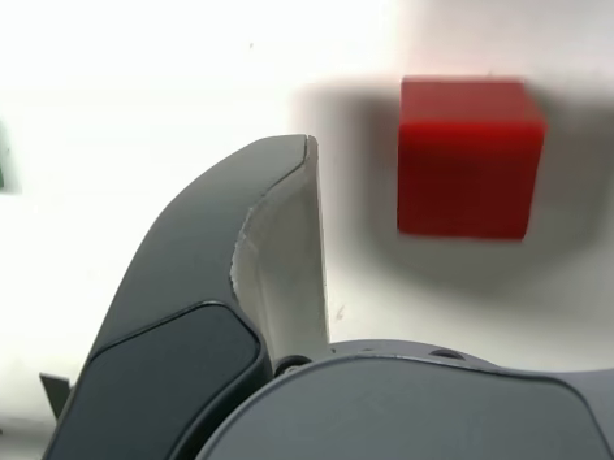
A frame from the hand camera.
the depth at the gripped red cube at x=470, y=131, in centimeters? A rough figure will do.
around 15 centimeters
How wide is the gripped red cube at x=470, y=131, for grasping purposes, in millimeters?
around 41 millimeters
